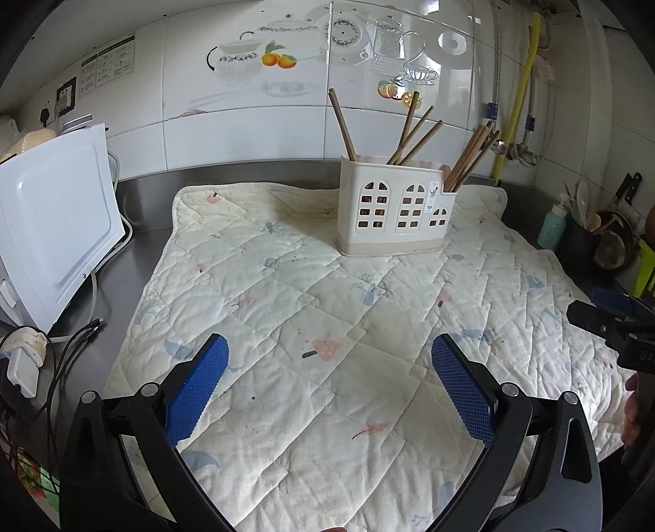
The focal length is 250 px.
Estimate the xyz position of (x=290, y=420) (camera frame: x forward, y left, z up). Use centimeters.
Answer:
(17.2, 3.2, -12.4)

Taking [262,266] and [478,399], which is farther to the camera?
[262,266]

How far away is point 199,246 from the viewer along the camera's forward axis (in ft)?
1.261

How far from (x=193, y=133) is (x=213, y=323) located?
1.242ft

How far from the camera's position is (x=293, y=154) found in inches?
18.12

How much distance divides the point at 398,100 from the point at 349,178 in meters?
0.263

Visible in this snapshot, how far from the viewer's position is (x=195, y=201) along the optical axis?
0.430 metres

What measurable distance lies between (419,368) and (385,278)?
5.75 inches

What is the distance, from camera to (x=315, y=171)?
0.463m

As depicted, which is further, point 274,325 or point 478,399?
point 274,325

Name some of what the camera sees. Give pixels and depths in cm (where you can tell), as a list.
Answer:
- quilted mat (328, 327): 26.0 cm
- white appliance (49, 229)
- white utensil caddy (395, 213): 35.6 cm

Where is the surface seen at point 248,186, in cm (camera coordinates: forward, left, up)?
(44.3, 15.4, 14.8)

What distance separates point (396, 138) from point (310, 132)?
7.10 inches

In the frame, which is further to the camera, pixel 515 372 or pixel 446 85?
pixel 446 85

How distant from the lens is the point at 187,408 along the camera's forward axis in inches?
2.60

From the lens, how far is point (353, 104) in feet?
1.376

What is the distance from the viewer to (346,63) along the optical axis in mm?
367

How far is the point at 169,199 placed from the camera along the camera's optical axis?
0.441 metres
